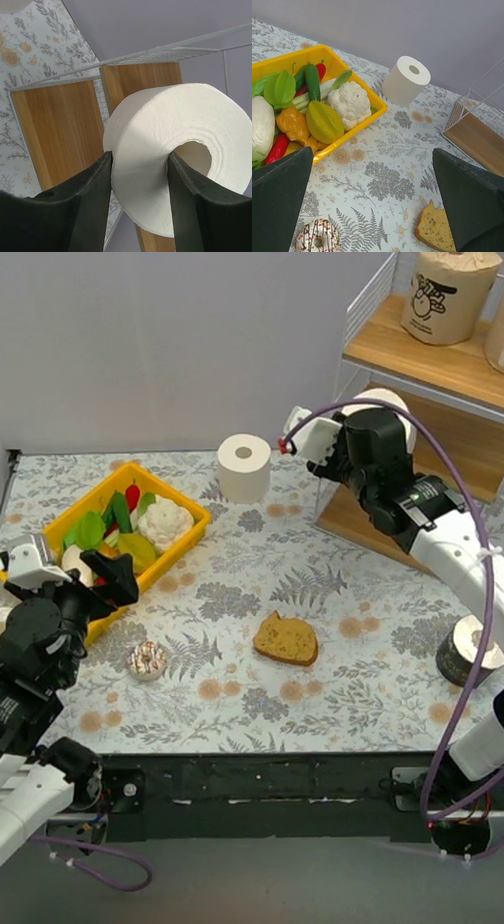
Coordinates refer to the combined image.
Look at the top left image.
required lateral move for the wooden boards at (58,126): left
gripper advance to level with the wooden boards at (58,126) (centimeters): 19.5
